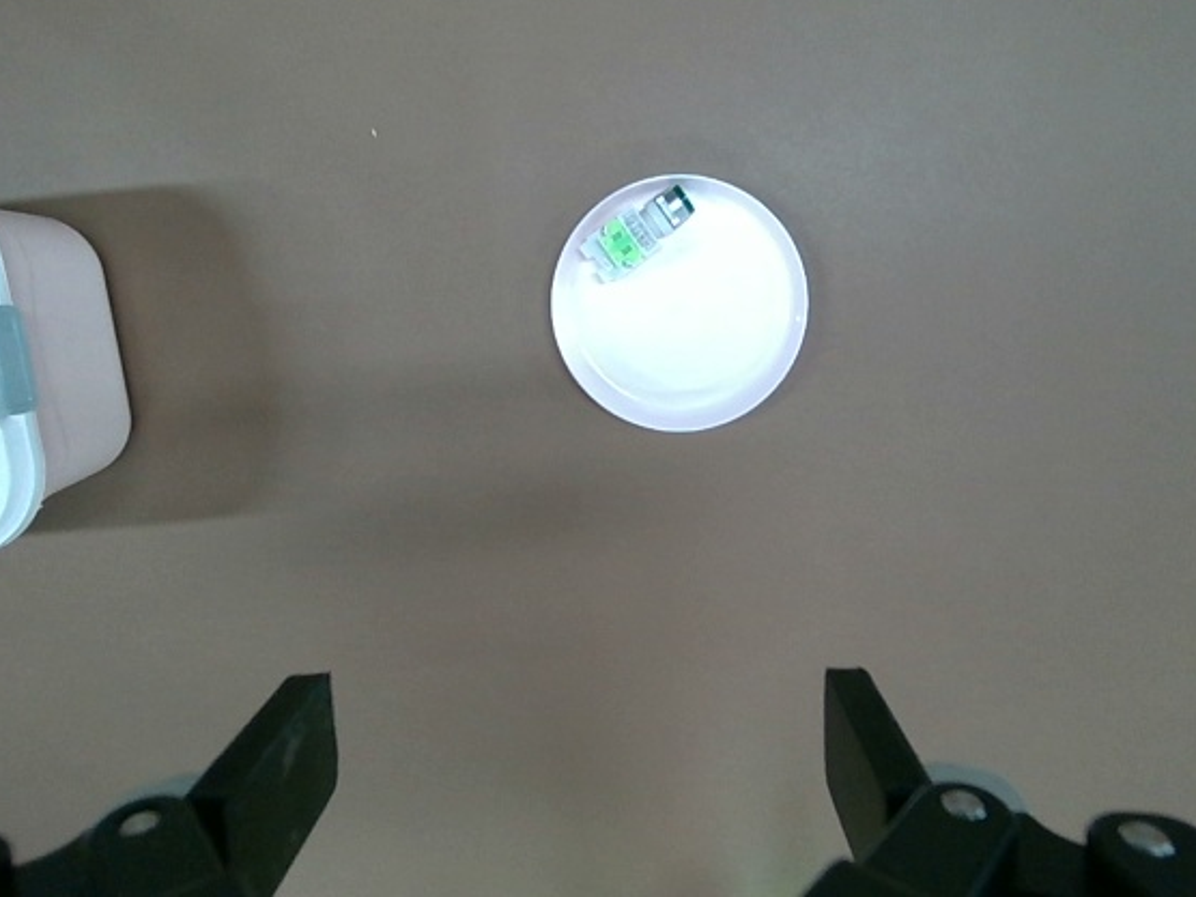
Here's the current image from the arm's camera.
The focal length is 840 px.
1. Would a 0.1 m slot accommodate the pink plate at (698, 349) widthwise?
no
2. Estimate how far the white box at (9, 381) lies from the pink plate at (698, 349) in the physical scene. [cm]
43.7 cm
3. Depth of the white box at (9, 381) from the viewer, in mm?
488 mm
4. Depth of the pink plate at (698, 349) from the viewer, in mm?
618 mm
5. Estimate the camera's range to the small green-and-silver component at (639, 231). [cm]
58.1 cm
